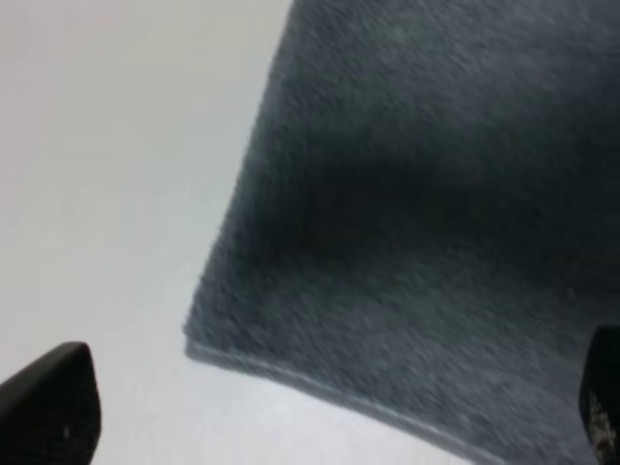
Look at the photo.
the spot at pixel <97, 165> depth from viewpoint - 20.8 centimetres.
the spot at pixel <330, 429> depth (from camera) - 19.1 centimetres.
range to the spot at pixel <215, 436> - 20.3 centimetres.
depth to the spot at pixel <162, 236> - 20.2 centimetres.
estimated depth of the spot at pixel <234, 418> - 20.0 centimetres.
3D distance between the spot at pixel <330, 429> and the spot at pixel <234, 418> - 3.4 centimetres.
